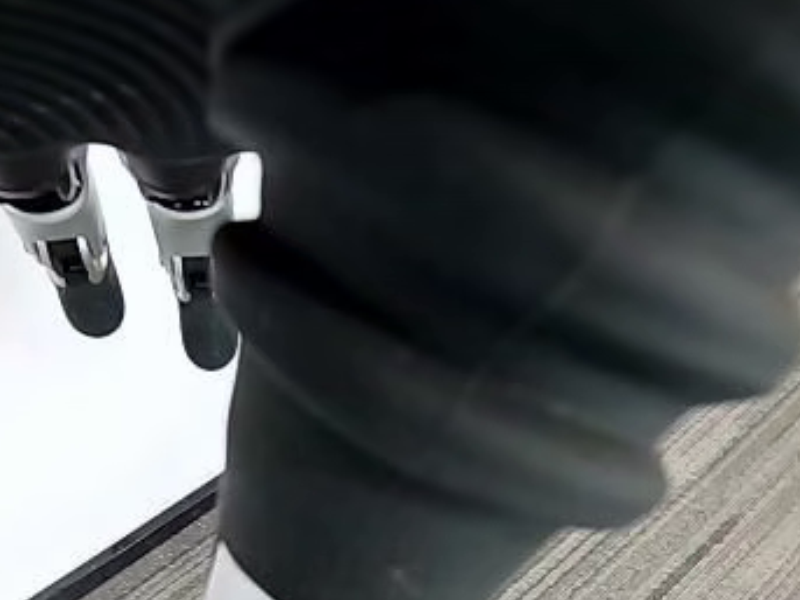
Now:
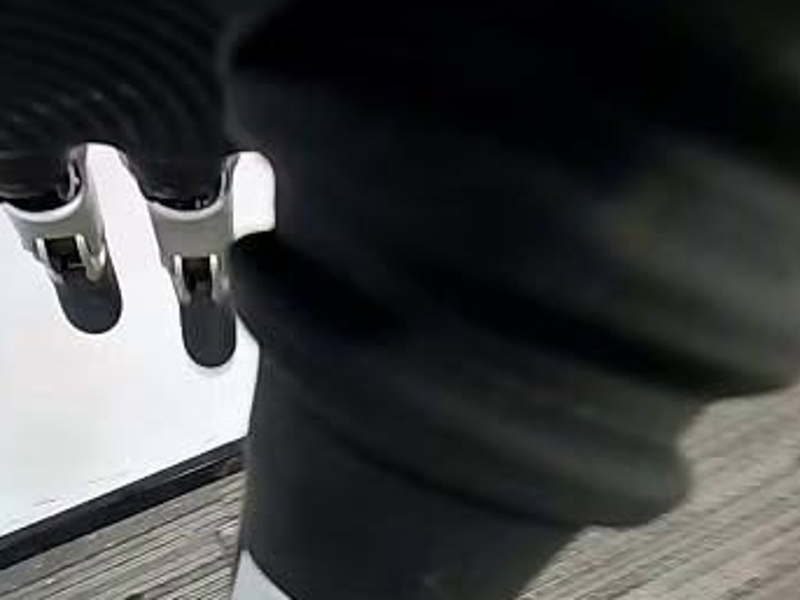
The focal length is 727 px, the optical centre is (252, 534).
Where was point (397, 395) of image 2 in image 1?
on the gripper
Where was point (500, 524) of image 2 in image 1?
on the gripper
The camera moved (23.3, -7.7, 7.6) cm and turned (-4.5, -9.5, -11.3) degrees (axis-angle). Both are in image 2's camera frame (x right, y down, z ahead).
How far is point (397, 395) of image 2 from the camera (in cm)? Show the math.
In image 1: it moves with the camera, so can't triangulate
Depth by eye ≈ 5.2 cm
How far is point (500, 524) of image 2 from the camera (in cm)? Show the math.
In image 1: it moves with the camera, so can't triangulate
Depth by eye ≈ 6.0 cm
